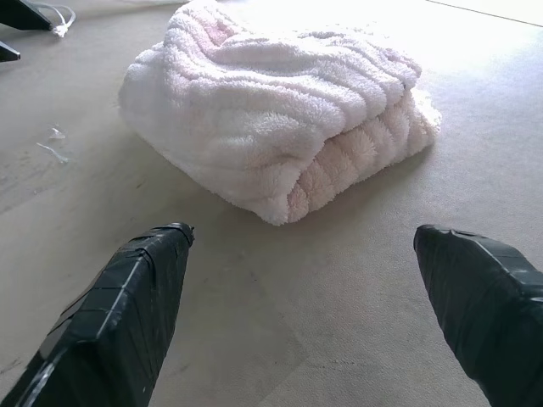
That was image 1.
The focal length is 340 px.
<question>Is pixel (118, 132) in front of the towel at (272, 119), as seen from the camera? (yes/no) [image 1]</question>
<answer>no</answer>
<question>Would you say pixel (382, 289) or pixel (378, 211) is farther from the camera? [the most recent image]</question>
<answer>pixel (378, 211)</answer>
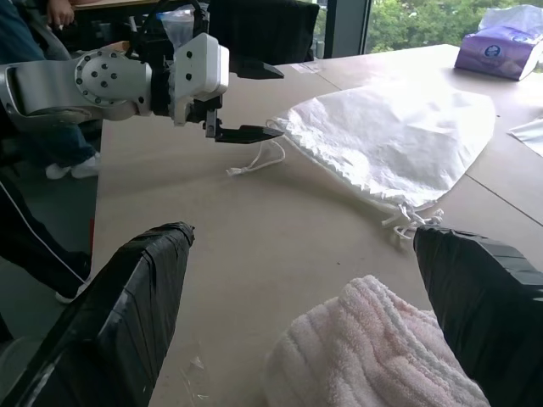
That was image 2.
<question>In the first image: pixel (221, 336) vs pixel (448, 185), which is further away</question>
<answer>pixel (448, 185)</answer>
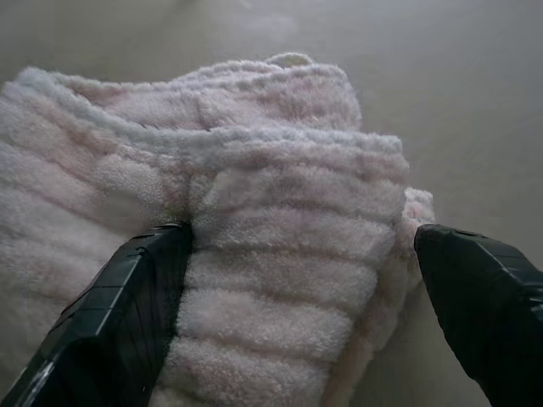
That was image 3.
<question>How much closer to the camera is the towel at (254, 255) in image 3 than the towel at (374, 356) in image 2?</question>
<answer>98mm</answer>
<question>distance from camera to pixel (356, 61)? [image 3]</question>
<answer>166mm</answer>
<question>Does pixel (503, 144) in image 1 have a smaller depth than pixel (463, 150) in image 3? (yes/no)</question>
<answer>no</answer>
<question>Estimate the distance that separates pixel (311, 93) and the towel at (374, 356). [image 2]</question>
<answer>468mm</answer>
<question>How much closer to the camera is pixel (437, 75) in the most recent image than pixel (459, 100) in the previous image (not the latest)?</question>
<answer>299mm</answer>
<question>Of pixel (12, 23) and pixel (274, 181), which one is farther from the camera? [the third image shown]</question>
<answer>pixel (12, 23)</answer>
